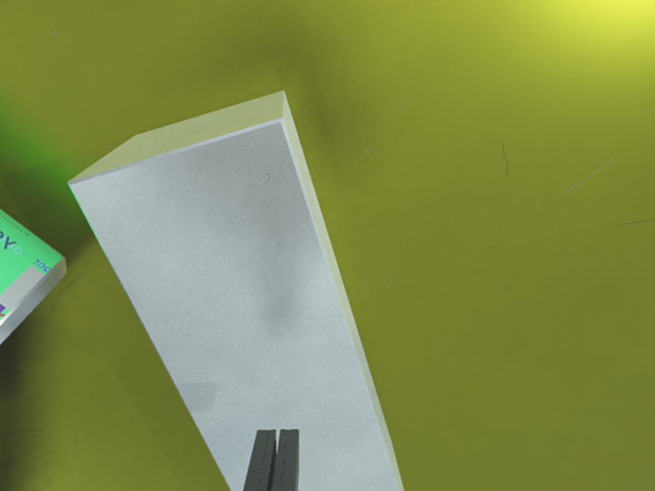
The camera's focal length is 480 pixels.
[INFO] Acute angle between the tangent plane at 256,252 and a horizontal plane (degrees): 0
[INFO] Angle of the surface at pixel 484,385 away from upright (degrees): 90
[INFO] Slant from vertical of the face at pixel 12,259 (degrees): 13
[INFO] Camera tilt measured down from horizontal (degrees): 66
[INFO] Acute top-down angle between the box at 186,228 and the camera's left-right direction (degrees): 74
